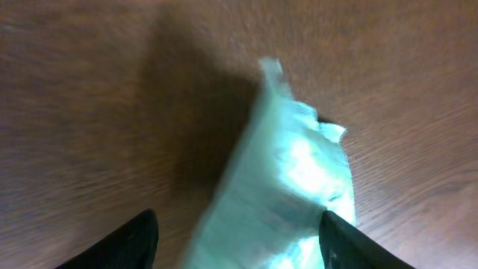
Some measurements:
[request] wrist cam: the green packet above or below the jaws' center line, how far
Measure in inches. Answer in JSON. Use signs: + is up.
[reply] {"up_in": 0.4}
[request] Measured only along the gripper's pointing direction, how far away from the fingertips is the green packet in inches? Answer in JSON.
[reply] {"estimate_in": 0.5}
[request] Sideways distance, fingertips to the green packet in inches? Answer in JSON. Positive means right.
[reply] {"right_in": 0.8}
